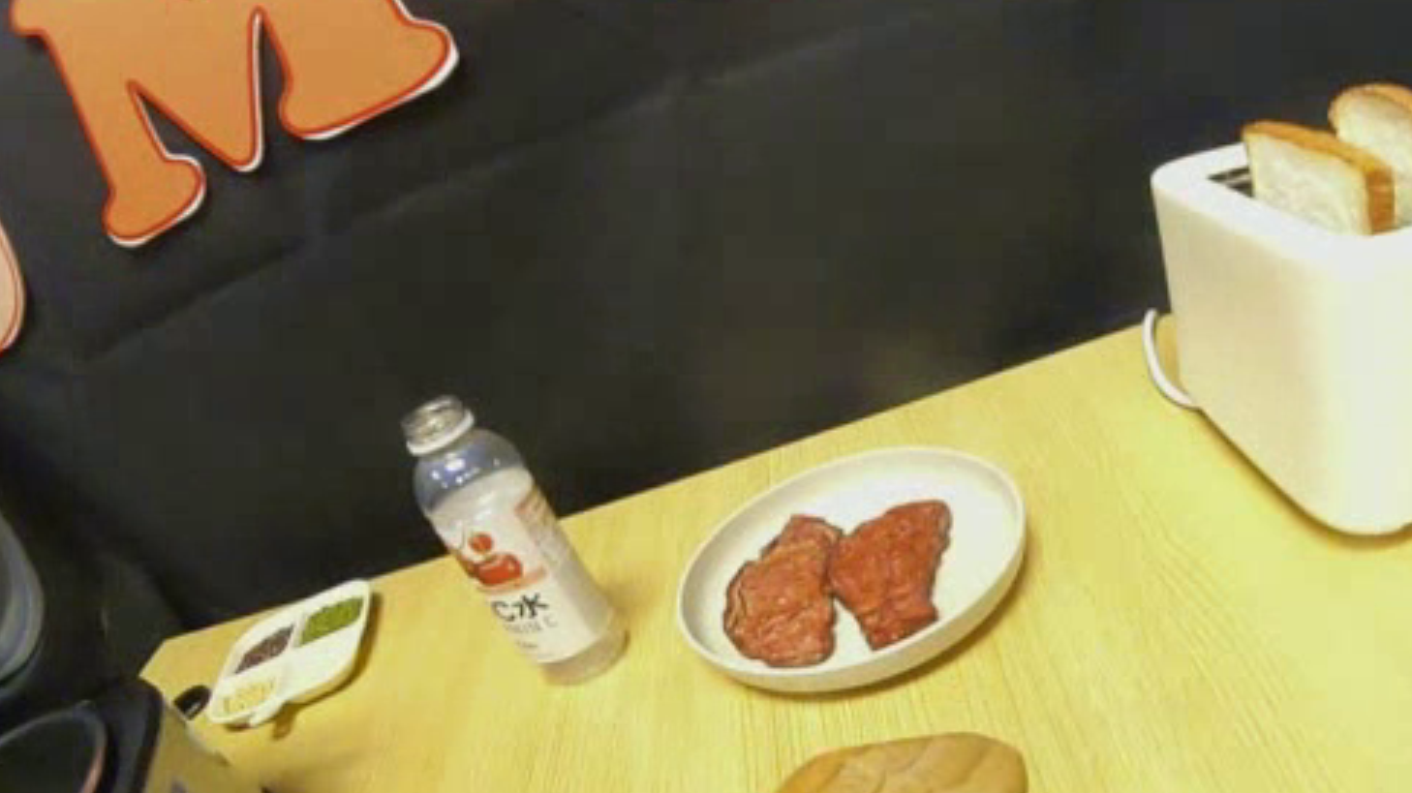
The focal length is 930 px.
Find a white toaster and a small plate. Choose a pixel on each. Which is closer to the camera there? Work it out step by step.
White toaster: pixel (1352, 335), depth ~ 33.6 cm
Small plate: pixel (875, 480), depth ~ 59.5 cm
Comparison: 33.6 < 59.5
Answer: white toaster
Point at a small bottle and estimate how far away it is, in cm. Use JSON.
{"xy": [486, 509], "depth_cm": 47.6}
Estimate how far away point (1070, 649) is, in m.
0.412
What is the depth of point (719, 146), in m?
0.646
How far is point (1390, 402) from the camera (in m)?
0.345
